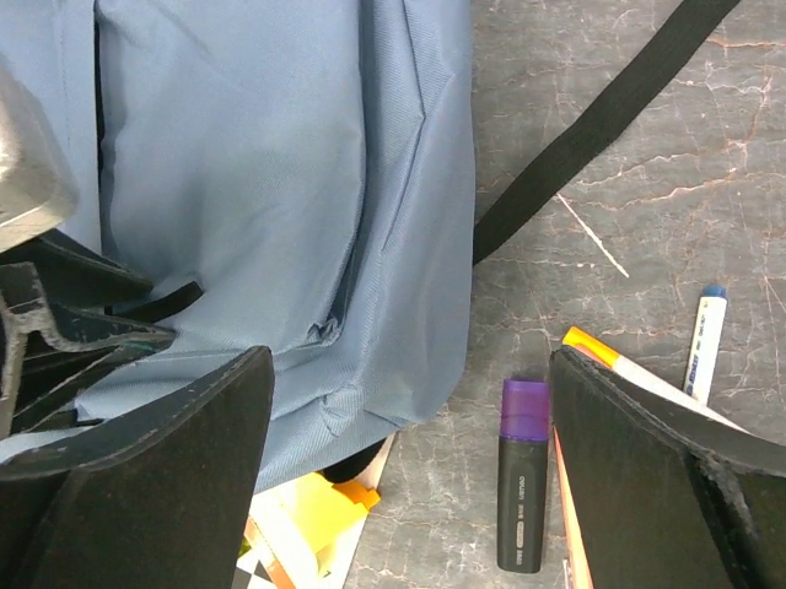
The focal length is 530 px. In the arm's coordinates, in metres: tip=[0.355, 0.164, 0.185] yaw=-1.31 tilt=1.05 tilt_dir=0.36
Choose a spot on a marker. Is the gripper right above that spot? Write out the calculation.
Marker: pixel (712, 295)
Spot straight below the gripper: (447, 364)
Error right in the image ≈ 0.142 m
Error up in the image ≈ 0.040 m
Image right, in the arm's axes = (cos(yaw), sin(yaw)) = (cos(-1.31), sin(-1.31)) = (0.258, -0.966)
Image up, in the arm's axes = (-sin(yaw), cos(yaw)) = (0.966, 0.258)
Move = error right × image right + error up × image up = 0.142 × (0.258, -0.966) + 0.040 × (0.966, 0.258) = (0.075, -0.127) m
Target = tip + move = (0.355, 0.164) + (0.075, -0.127) = (0.430, 0.037) m
Length of the move = √(0.075² + (-0.127)²) = 0.147 m
Lined up (within 0.02 m)? 0.147 ≥ 0.02, so no
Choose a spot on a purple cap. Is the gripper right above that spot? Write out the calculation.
Purple cap: pixel (525, 395)
Spot straight below the gripper: (447, 364)
Error right in the image ≈ 0.037 m
Error up in the image ≈ -0.016 m
Image right, in the arm's axes = (cos(yaw), sin(yaw)) = (cos(-1.31), sin(-1.31)) = (0.258, -0.966)
Image up, in the arm's axes = (-sin(yaw), cos(yaw)) = (0.966, 0.258)
Move = error right × image right + error up × image up = 0.037 × (0.258, -0.966) + (-0.016) × (0.966, 0.258) = (-0.006, -0.040) m
Target = tip + move = (0.355, 0.164) + (-0.006, -0.040) = (0.349, 0.124) m
Length of the move = √((-0.006)² + (-0.040)²) = 0.040 m
Lined up (within 0.02 m)? 0.040 ≥ 0.02, so no
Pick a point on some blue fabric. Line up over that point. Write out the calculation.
Blue fabric: pixel (283, 190)
Spot straight below the gripper: (447, 364)
Error right in the image ≈ -0.080 m
Error up in the image ≈ 0.085 m
Image right, in the arm's axes = (cos(yaw), sin(yaw)) = (cos(-1.31), sin(-1.31)) = (0.258, -0.966)
Image up, in the arm's axes = (-sin(yaw), cos(yaw)) = (0.966, 0.258)
Move = error right × image right + error up × image up = -0.080 × (0.258, -0.966) + 0.085 × (0.966, 0.258) = (0.061, 0.099) m
Target = tip + move = (0.355, 0.164) + (0.061, 0.099) = (0.416, 0.263) m
Length of the move = √(0.061² + 0.099²) = 0.116 m
Lined up before moving (within 0.02 m)? 0.116 ≥ 0.02, so no
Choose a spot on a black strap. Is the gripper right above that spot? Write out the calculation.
Black strap: pixel (638, 76)
Spot straight below the gripper: (447, 364)
Error right in the image ≈ 0.111 m
Error up in the image ≈ 0.175 m
Image right, in the arm's axes = (cos(yaw), sin(yaw)) = (cos(-1.31), sin(-1.31)) = (0.258, -0.966)
Image up, in the arm's axes = (-sin(yaw), cos(yaw)) = (0.966, 0.258)
Move = error right × image right + error up × image up = 0.111 × (0.258, -0.966) + 0.175 × (0.966, 0.258) = (0.198, -0.062) m
Target = tip + move = (0.355, 0.164) + (0.198, -0.062) = (0.553, 0.102) m
Length of the move = √(0.198² + (-0.062)²) = 0.207 m
Lined up (within 0.02 m)? 0.207 ≥ 0.02, so no
